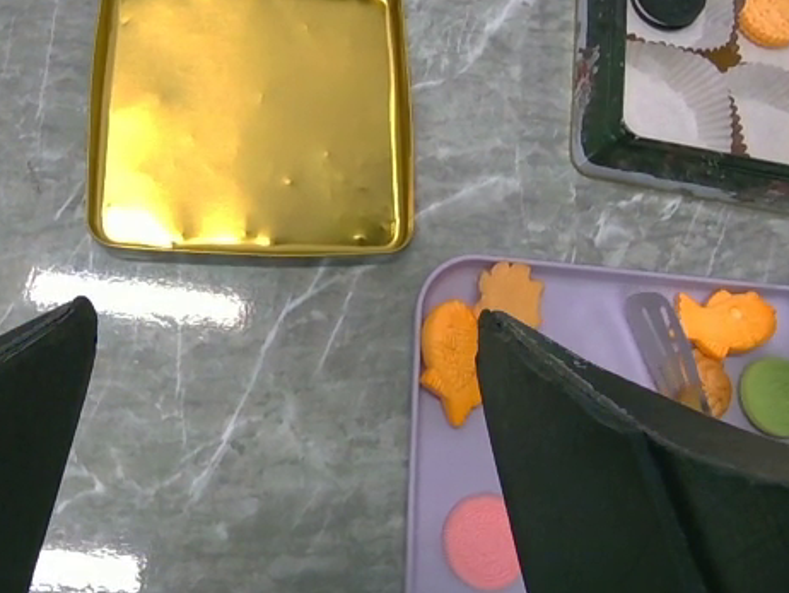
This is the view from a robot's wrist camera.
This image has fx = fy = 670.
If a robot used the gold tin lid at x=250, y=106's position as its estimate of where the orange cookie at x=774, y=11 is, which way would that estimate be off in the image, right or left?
Left.
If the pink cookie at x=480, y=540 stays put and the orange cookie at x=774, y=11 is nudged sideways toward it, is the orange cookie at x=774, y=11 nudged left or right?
Left.
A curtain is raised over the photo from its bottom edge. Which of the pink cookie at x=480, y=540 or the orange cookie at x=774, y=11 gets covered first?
The pink cookie.
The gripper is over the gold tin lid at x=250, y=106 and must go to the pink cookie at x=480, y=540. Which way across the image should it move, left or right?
Right.
